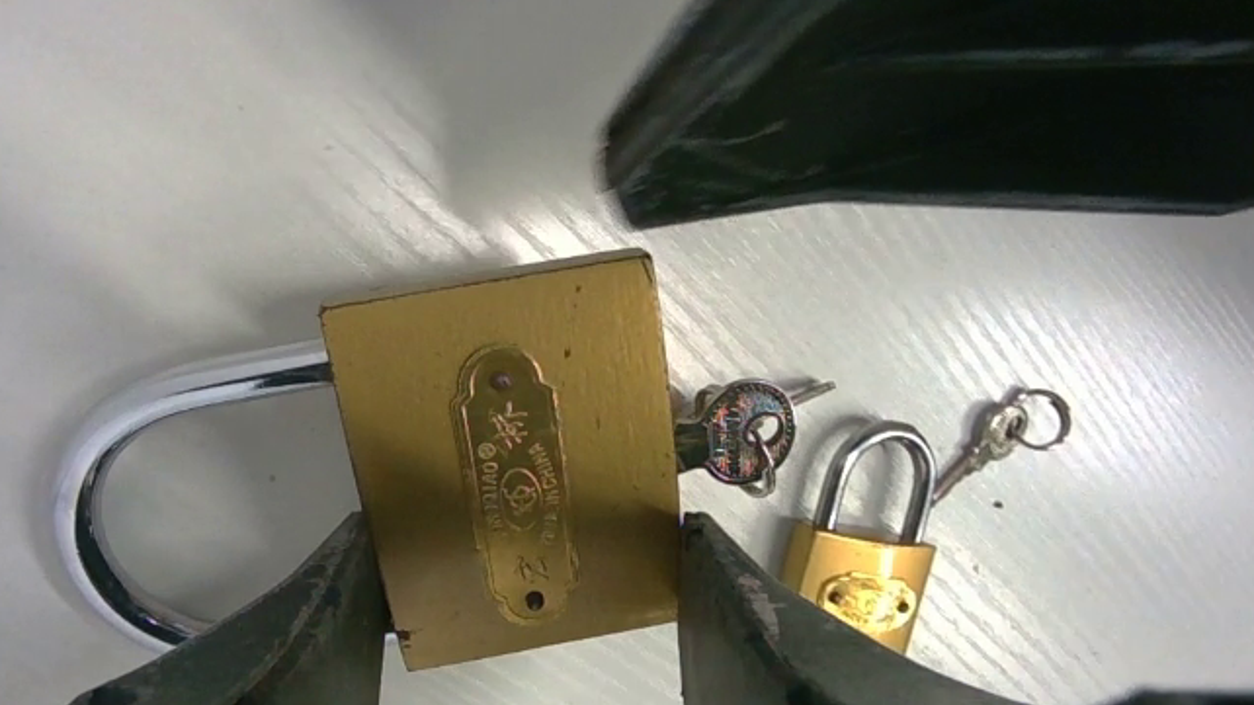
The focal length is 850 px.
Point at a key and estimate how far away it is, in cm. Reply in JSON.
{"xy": [737, 430], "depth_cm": 14.2}
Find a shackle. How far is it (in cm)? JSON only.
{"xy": [887, 430], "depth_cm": 19.3}
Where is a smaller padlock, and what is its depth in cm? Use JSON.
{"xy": [858, 575], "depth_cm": 19.0}
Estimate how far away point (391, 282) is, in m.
0.15
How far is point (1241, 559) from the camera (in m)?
0.26
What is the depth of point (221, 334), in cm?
14.0
